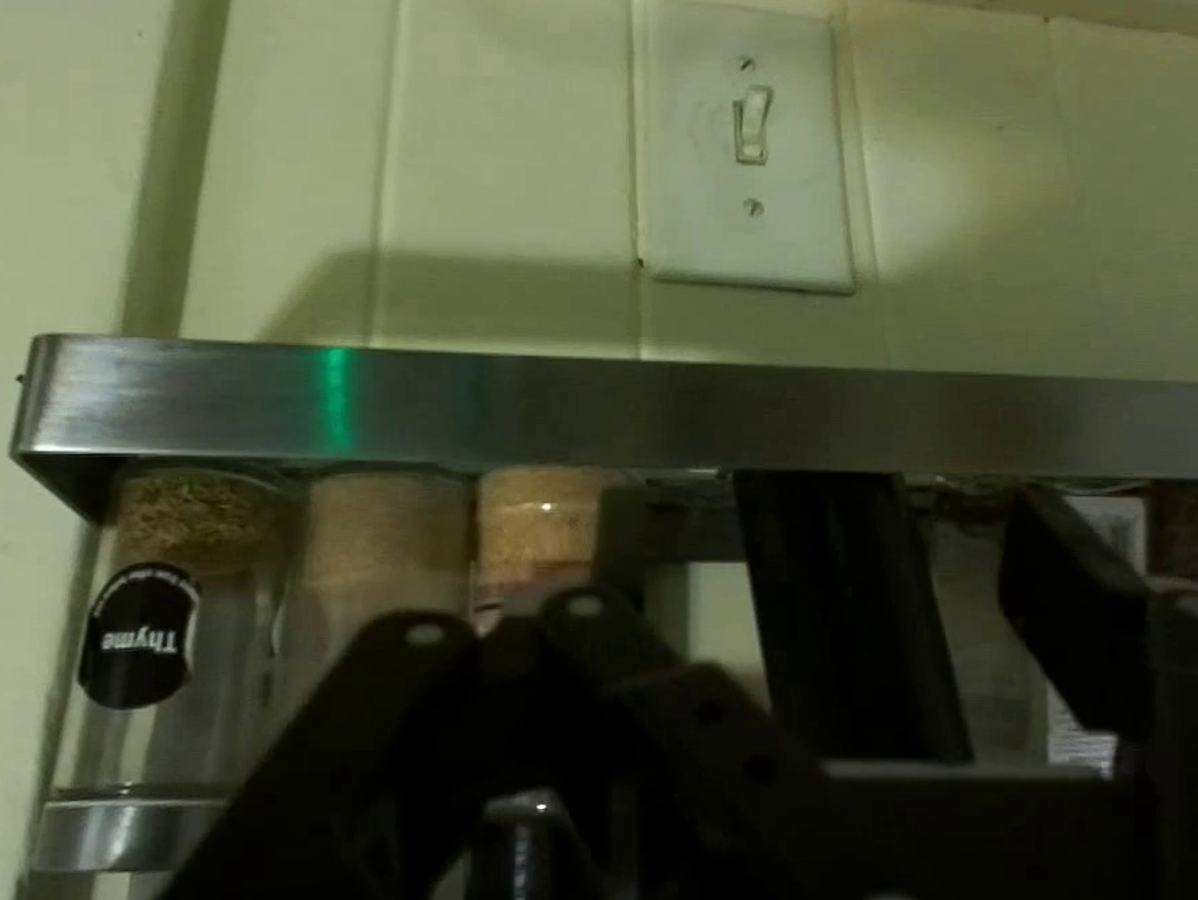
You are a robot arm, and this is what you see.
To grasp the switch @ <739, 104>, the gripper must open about 7 centimeters.
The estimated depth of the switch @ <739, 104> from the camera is 35 centimeters.
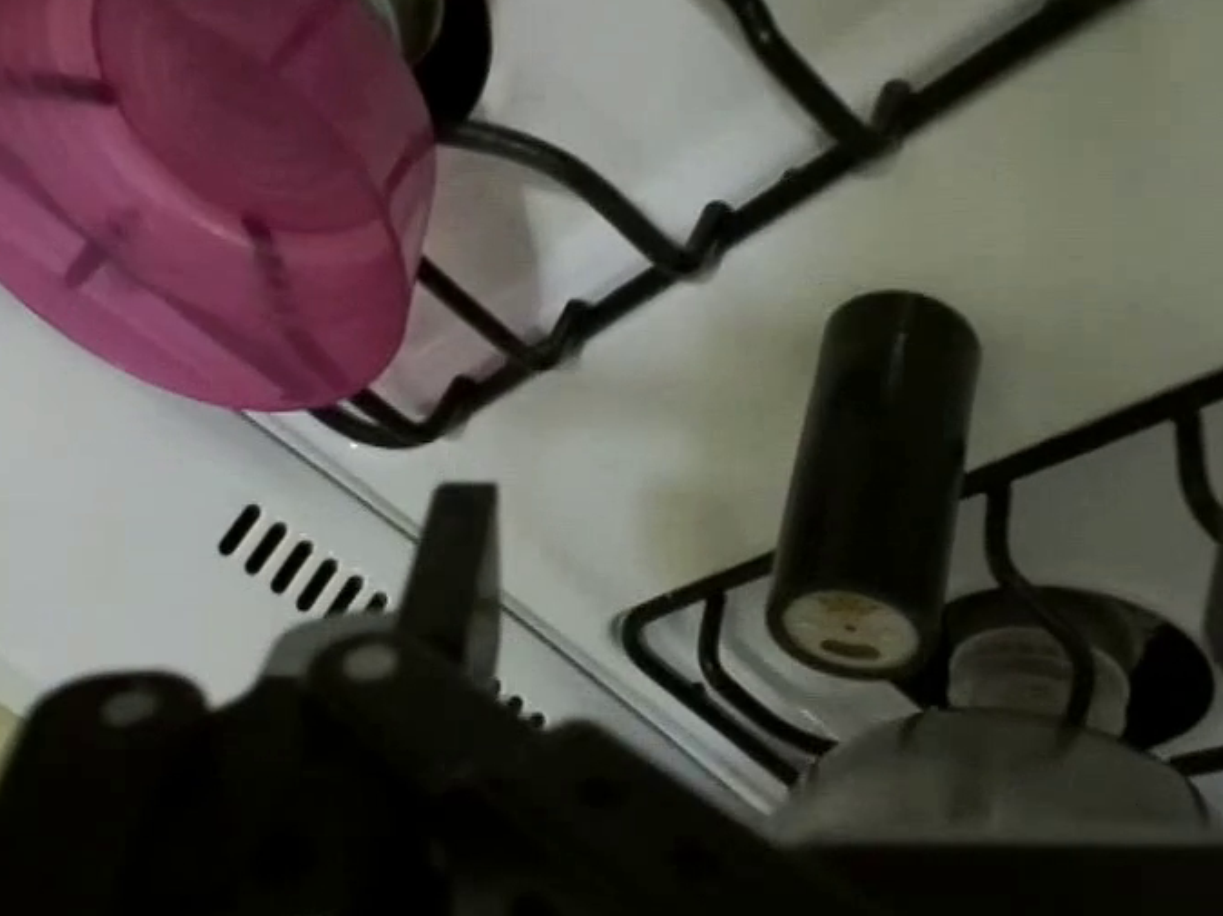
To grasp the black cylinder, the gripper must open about 4 centimeters.
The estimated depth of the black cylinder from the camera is 31 centimeters.
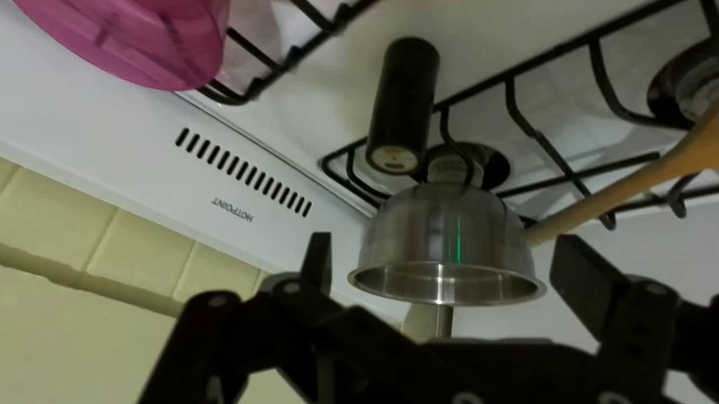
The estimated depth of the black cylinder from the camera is 27 centimeters.
